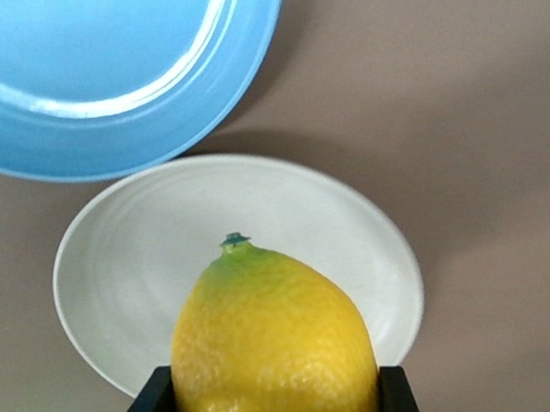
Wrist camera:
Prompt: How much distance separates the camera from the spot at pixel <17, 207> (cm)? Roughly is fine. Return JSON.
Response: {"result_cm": 28}

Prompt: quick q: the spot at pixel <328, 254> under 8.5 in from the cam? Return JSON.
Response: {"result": false}

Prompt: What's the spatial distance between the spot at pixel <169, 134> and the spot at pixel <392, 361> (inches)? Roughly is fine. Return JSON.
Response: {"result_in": 7}

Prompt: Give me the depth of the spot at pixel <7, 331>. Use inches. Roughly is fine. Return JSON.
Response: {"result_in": 13}

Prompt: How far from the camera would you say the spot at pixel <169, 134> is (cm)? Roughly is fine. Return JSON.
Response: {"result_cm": 23}

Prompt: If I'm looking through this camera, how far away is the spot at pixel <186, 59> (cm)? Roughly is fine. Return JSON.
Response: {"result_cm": 22}

